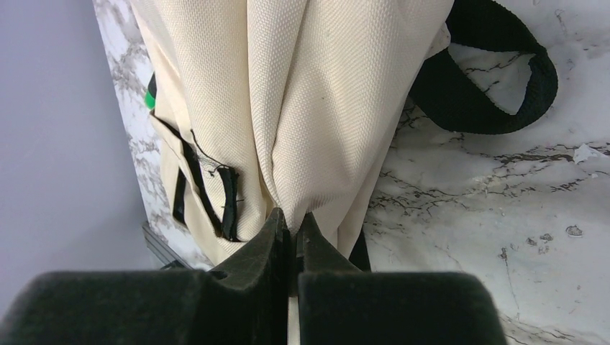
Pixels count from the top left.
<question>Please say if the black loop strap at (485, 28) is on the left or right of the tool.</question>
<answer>right</answer>
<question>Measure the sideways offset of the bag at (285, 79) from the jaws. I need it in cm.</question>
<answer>left 0.3 cm</answer>
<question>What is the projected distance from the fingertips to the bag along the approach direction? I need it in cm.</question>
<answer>3.0 cm</answer>
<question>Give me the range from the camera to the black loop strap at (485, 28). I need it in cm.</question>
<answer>14.5 cm</answer>
